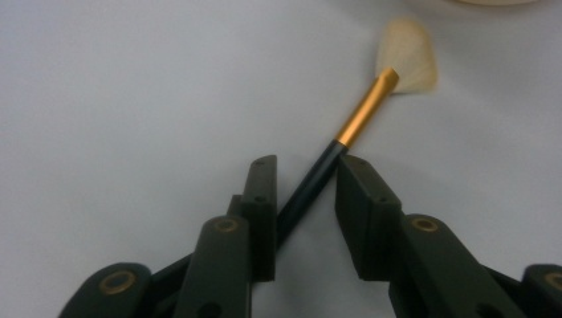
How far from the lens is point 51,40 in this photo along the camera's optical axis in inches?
5.10

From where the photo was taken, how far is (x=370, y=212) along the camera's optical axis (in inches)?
2.76

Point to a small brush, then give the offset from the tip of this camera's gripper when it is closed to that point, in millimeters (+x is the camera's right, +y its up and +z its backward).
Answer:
(351, 133), offset (20, 17, -3)

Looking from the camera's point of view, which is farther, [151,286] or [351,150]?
[351,150]

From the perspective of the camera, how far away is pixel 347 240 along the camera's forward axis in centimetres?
8.5

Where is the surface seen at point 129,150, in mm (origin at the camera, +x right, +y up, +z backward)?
(-64, 4, -121)

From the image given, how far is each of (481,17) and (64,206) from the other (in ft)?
0.64

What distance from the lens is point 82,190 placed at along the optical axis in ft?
0.39

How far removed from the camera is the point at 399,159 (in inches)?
4.58

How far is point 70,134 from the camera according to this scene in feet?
0.40

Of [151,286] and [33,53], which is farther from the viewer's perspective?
[33,53]

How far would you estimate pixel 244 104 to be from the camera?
12.2 centimetres

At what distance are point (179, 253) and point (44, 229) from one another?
2.27 inches

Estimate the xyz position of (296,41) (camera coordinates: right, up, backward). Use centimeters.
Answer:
(0.7, 5.1, -12.5)

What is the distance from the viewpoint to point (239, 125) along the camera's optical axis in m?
0.12

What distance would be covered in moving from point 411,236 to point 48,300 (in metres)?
0.14

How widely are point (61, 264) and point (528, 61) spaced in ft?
0.69
